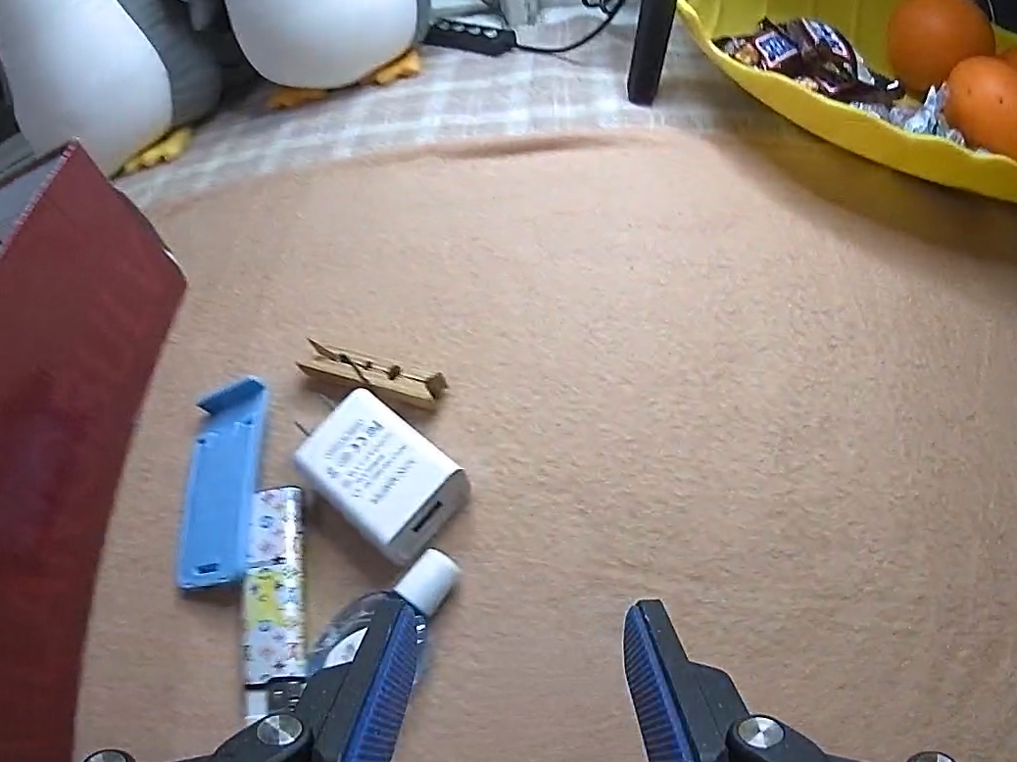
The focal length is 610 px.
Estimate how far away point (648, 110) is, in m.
0.27
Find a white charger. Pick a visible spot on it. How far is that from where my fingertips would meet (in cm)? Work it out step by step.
Where the fingertips would meet: at (522, 627), depth ≈ 12.9 cm
White charger: at (384, 488), depth ≈ 17.7 cm
Ahead = object depth - fingertip depth = 17.7 - 12.9 = 4.8 cm
Right of the fingertips ≈ -4.0 cm
Down from the fingertips ≈ -2.8 cm
Total distance = sqrt(ahead^2 + right^2 + down^2) = sqrt(4.8^2 + (-4.0)^2 + (-2.8)^2) = 6.8 cm
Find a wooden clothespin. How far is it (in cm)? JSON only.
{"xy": [374, 373], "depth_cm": 20.9}
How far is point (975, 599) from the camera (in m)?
0.16
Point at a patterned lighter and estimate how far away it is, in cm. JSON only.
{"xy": [273, 594], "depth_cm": 18.1}
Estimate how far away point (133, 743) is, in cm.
17.3
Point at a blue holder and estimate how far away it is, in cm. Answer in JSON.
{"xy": [224, 483], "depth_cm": 20.1}
